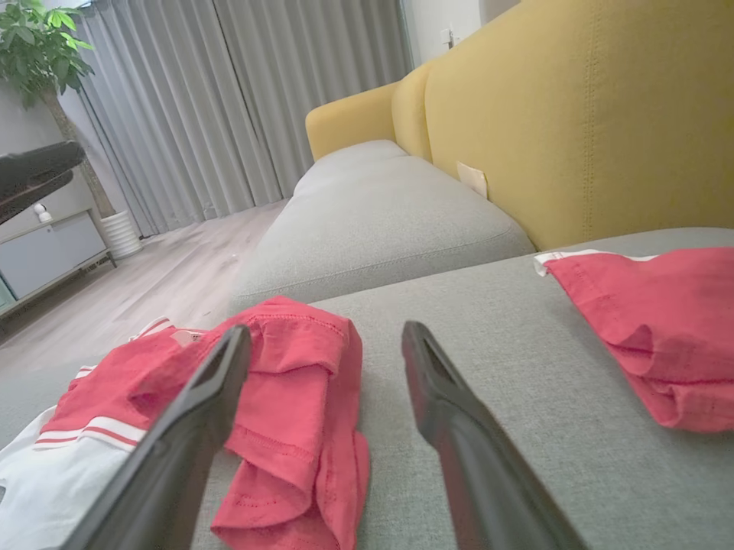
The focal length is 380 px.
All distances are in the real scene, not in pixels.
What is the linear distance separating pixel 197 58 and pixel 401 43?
70.88 inches

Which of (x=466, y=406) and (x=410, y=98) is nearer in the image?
(x=466, y=406)

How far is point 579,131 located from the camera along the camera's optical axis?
53.6cm

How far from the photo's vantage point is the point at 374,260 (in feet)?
2.117

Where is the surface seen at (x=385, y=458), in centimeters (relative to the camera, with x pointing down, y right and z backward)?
(10.7, 1.1, -21.3)

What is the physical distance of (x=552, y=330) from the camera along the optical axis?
29.7cm

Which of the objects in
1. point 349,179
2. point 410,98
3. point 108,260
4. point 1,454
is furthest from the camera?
point 108,260

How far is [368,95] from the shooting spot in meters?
2.751

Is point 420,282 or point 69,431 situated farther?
point 420,282

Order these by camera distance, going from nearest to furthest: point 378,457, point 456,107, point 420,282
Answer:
point 378,457
point 420,282
point 456,107

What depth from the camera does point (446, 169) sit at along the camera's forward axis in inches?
52.65

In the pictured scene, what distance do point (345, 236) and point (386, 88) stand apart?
7.712 feet

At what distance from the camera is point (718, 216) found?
0.553 meters

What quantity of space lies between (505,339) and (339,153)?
2.431 metres

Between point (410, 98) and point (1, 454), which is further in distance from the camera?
point (410, 98)

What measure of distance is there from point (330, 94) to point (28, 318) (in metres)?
2.983

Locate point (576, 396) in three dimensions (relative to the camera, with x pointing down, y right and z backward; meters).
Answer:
(0.073, 0.124, -0.234)

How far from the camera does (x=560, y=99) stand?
0.551 metres

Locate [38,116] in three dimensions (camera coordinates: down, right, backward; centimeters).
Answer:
(-131.7, -267.5, -281.1)

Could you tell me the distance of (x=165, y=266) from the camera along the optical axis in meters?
2.449

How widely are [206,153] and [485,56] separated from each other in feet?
11.251

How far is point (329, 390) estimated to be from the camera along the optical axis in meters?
0.217

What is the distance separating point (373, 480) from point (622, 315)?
0.178 meters
